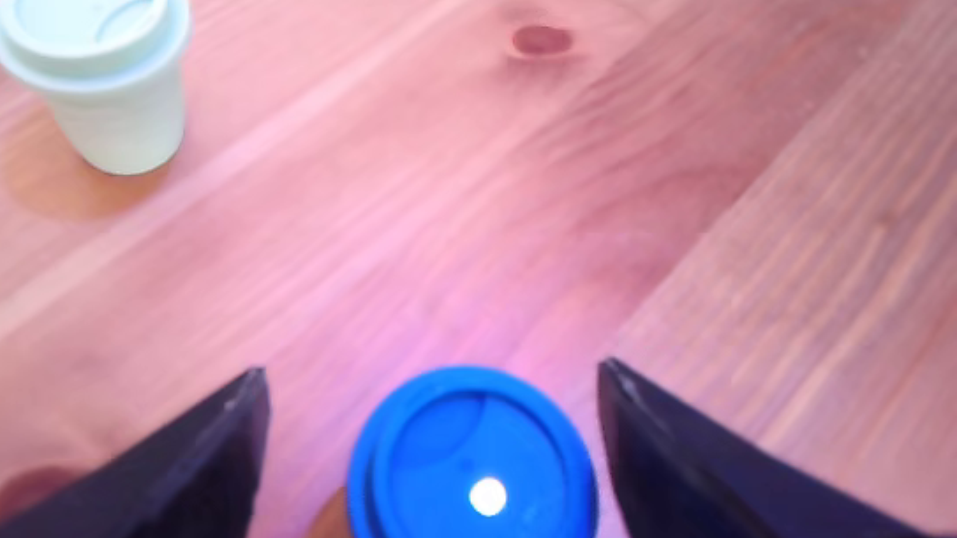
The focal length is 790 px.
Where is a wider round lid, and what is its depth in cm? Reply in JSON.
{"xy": [473, 485], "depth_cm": 11.3}
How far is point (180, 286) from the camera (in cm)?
16.8
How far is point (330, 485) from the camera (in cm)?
15.0
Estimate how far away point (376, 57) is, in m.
0.21
